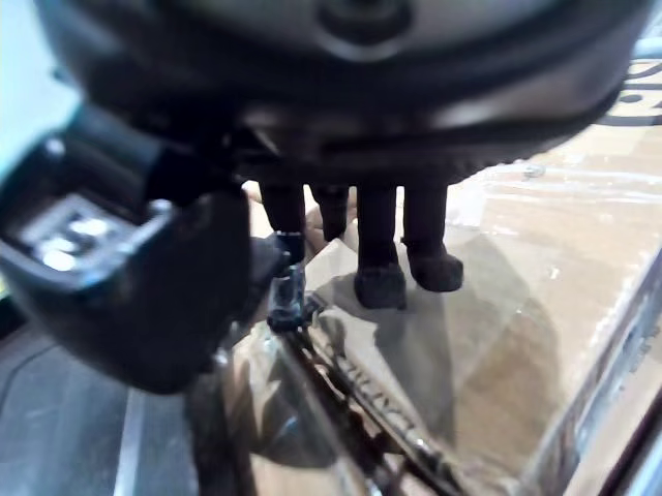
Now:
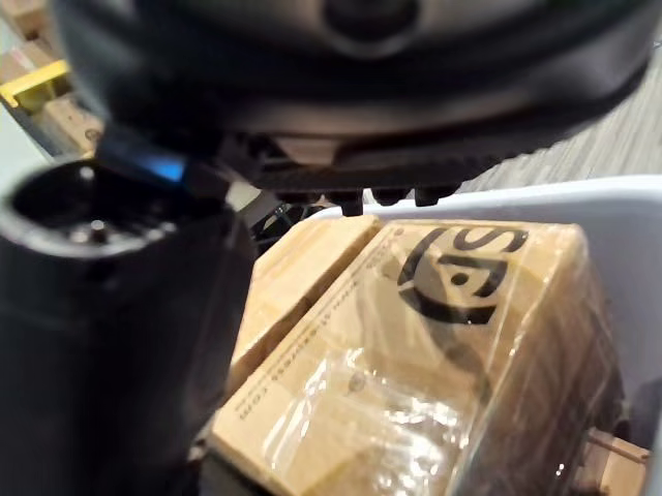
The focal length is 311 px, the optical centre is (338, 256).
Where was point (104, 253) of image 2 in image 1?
moved
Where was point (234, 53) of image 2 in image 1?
on the gripper
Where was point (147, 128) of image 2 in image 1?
on the gripper
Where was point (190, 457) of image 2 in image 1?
on the gripper
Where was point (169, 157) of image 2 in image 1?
moved
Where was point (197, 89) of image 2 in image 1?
moved
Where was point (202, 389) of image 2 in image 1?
on the gripper
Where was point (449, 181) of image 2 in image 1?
on the gripper
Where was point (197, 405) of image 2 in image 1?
on the gripper
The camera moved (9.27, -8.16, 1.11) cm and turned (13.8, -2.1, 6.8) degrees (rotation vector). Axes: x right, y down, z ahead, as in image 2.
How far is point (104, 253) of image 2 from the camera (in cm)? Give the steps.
Match in image 1: it moved, so can't triangulate
Depth ≈ 4.5 cm
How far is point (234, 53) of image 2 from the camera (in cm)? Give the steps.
Match in image 1: it moves with the camera, so can't triangulate
Depth ≈ 4.4 cm
